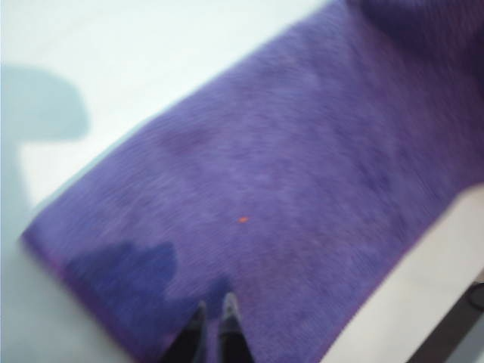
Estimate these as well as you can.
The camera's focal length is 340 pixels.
How far are the gripper fingertips from the cloth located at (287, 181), in millimetres? Leave out the unit.

94

